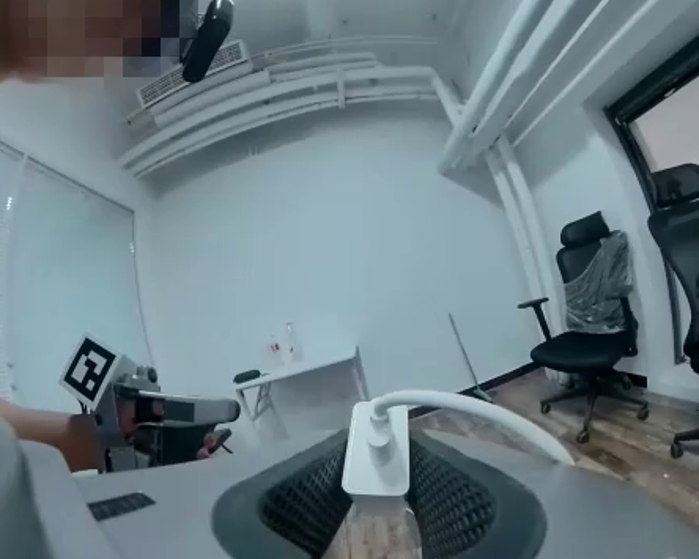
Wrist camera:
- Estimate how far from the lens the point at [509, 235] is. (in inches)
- 77.1 in
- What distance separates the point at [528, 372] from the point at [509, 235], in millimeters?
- 1329 mm
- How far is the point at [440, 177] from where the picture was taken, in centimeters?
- 206.9 cm
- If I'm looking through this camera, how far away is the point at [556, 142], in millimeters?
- 1218 mm
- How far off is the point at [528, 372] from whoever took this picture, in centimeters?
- 172.4 cm
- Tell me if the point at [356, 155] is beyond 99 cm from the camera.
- yes
